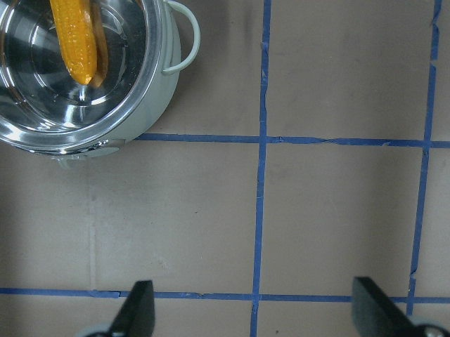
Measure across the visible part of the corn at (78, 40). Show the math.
True span ~ 3.8 cm
Edge pixels: (60, 43), (94, 38)
Span in pixels = sqrt((94 - 60)**2 + (43 - 38)**2) = 34 px
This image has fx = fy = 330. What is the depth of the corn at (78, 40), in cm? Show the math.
Distance from the camera = focal length * true span / span in pixels = 330 * 3.8 / 34 = 36.9 cm
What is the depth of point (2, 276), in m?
0.483
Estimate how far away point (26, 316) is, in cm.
49.1
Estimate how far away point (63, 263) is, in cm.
48.2
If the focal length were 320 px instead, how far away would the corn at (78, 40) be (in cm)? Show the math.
Distance from the camera = focal length * true span / span in pixels = 320 * 3.8 / 34 = 35.8 cm
